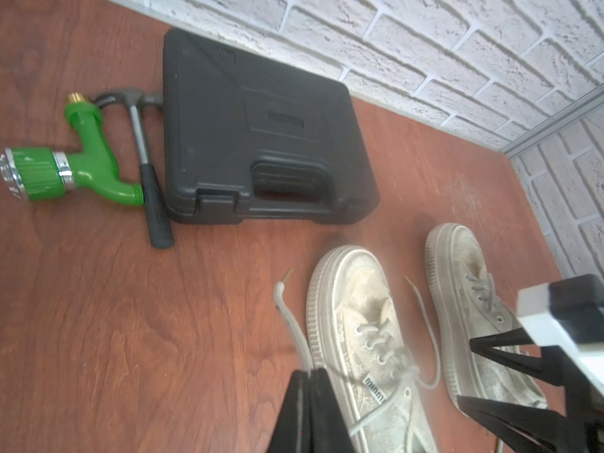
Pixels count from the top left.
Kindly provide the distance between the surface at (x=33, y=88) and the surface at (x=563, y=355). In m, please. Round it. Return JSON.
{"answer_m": 0.54}
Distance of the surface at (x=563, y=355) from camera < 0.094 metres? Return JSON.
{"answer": false}
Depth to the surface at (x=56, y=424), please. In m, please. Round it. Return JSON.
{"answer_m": 0.18}
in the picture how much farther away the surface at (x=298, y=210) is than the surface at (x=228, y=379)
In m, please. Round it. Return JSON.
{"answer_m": 0.05}
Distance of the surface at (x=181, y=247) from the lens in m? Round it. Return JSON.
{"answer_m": 0.26}
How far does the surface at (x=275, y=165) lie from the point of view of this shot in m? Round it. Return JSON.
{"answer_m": 0.27}
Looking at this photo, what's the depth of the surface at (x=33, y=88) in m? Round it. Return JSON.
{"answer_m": 0.26}
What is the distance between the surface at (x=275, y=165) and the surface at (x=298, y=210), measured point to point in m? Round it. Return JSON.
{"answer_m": 0.05}
